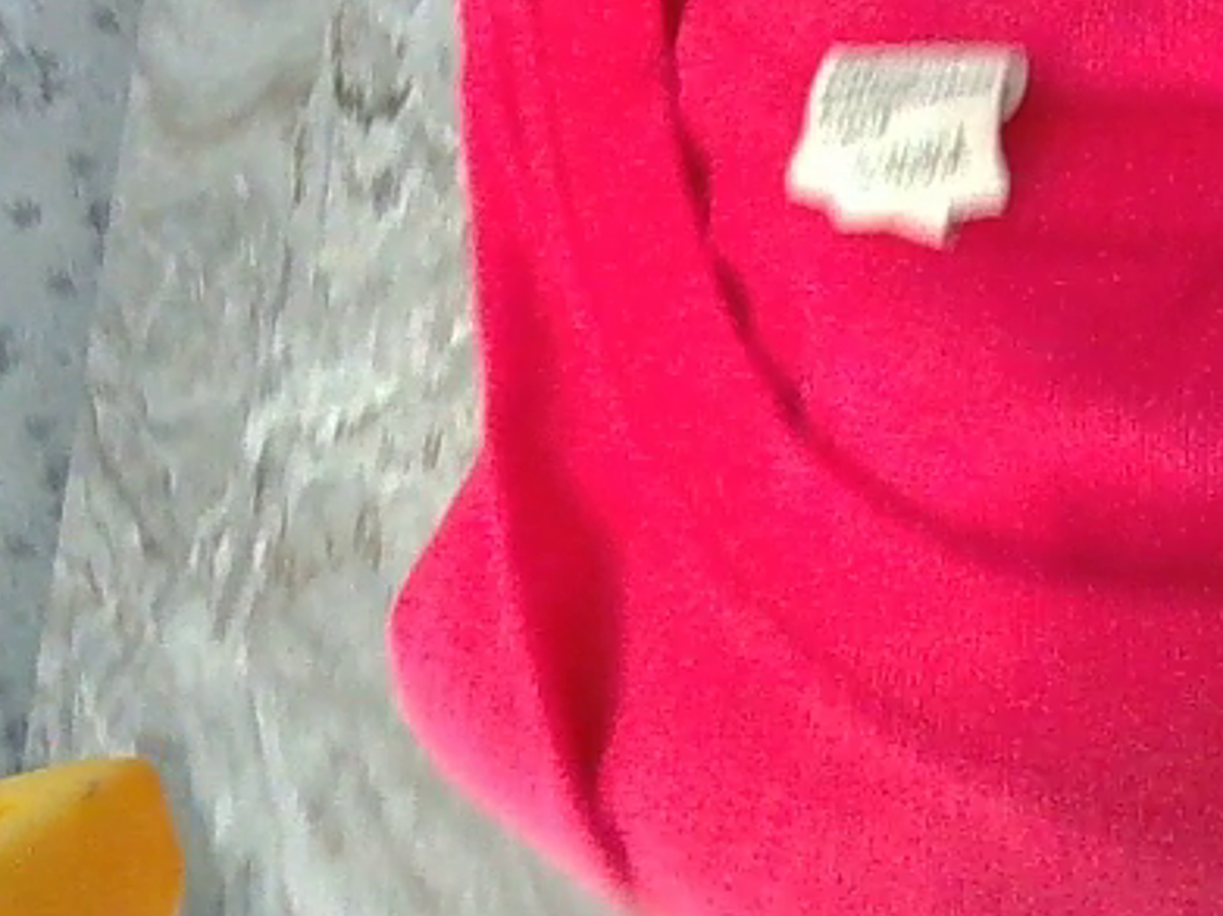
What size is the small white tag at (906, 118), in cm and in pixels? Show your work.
True span ≈ 2.0 cm
Edges: (889, 232), (918, 47)
Span in the image = sqrt((918 - 889)^2 + (232 - 47)^2) = 187 px
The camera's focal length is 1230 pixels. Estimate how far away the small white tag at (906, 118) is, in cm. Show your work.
Distance = focal length * true span / span in the image = 1230 * 2.0 / 187 = 13.2 cm
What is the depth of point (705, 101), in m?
0.17
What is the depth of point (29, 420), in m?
0.52
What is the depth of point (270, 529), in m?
0.33
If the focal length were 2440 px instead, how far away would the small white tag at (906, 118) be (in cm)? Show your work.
Distance = focal length * true span / span in the image = 2440 * 2.0 / 187 = 26.1 cm
